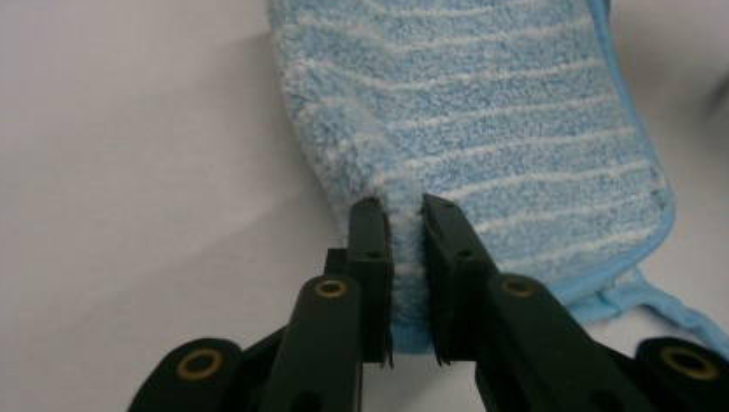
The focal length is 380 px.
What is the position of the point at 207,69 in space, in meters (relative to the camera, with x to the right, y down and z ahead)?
(-0.060, -0.052, 0.145)

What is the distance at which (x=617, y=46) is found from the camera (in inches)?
9.06

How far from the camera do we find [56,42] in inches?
5.27

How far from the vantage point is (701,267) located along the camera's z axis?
0.167 meters

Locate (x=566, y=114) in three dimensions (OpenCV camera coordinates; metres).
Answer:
(0.083, -0.037, 0.155)

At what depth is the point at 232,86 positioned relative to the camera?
145 millimetres

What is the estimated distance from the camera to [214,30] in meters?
0.155

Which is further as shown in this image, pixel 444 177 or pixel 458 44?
pixel 458 44

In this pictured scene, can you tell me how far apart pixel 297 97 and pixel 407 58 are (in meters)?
0.053

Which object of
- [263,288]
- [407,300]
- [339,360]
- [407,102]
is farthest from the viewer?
[407,102]

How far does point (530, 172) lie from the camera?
0.445 ft

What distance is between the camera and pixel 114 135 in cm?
12.4

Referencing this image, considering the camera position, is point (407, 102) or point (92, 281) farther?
point (407, 102)

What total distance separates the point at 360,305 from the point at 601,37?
0.175 m

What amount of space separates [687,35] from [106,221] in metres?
0.352

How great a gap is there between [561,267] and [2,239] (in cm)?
16.5

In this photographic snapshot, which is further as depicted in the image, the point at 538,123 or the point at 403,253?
the point at 538,123

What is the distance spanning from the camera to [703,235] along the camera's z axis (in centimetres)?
17.6

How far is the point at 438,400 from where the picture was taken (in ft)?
0.375

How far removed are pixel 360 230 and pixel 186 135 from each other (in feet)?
0.263

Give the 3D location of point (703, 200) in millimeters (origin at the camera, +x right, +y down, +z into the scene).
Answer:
(168, -3, 187)

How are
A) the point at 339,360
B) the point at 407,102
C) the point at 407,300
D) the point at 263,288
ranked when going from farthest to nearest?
the point at 407,102, the point at 263,288, the point at 407,300, the point at 339,360

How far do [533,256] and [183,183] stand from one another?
11.5cm
